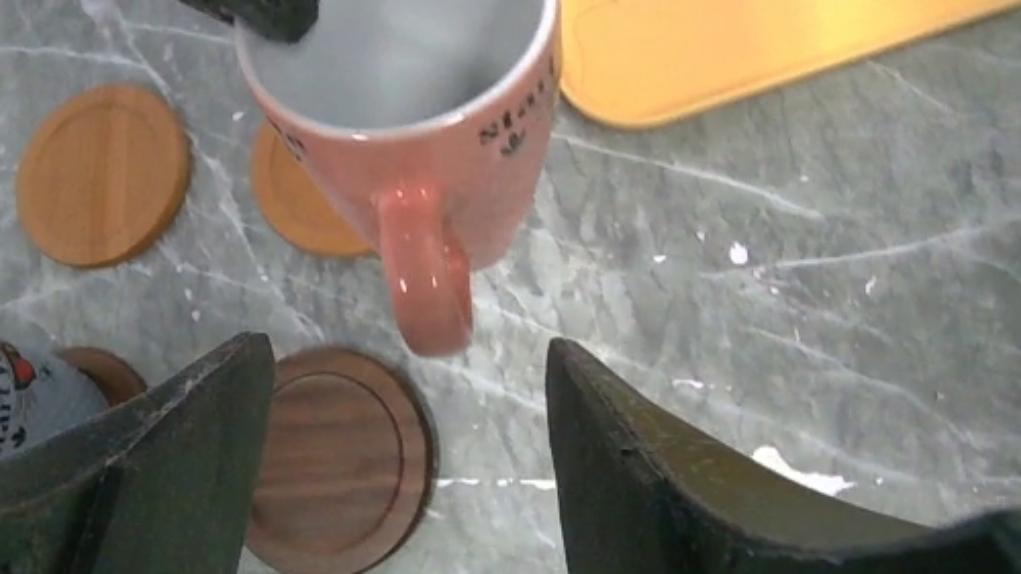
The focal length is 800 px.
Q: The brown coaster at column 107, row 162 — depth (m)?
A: 0.37
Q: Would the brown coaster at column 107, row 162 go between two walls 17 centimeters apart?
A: yep
